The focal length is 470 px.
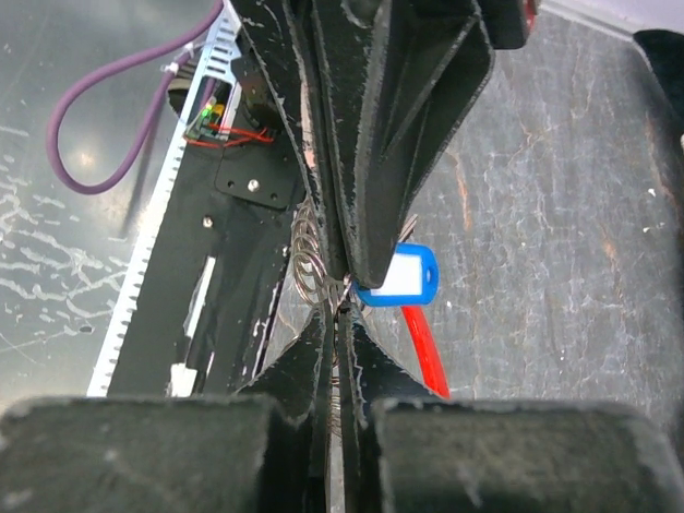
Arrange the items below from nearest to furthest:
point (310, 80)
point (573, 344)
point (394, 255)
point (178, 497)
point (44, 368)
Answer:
point (178, 497) → point (310, 80) → point (394, 255) → point (44, 368) → point (573, 344)

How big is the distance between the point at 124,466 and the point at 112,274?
410 millimetres

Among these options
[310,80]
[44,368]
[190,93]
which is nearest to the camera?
[310,80]

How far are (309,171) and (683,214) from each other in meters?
0.57

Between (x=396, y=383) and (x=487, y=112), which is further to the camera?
(x=487, y=112)

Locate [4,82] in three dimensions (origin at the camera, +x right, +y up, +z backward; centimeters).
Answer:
(-29.3, 15.1, -40.7)

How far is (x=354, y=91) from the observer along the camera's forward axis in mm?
109

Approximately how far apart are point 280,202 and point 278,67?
319mm

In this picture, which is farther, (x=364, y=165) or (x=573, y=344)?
(x=573, y=344)

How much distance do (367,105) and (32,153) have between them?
402 mm

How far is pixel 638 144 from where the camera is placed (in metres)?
0.54

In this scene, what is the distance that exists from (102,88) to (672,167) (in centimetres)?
61.8

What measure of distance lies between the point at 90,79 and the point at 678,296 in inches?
25.08

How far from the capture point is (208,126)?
43.2cm

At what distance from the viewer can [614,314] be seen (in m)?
0.50

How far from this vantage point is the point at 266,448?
0.04 metres

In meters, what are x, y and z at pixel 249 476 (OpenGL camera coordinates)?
(-0.006, -0.015, -0.031)

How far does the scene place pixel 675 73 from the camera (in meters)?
0.50

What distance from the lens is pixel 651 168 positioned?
540 millimetres

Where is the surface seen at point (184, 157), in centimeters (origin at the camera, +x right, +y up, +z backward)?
(-14.2, 8.9, -42.6)

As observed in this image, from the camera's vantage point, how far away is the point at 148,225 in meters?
0.41

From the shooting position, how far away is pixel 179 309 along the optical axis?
1.325 feet

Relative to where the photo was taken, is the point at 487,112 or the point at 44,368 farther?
the point at 487,112
